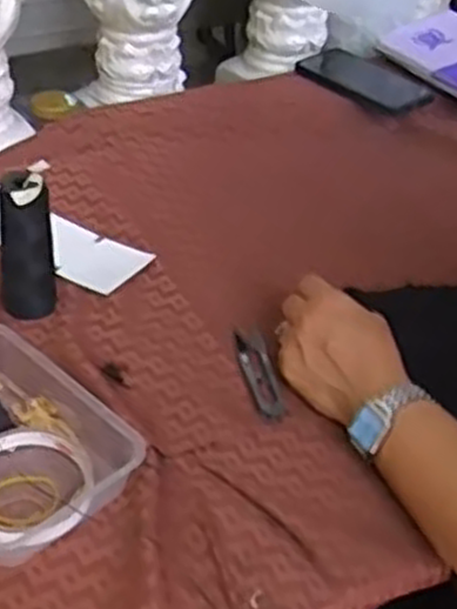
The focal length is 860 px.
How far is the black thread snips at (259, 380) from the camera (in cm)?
64.2
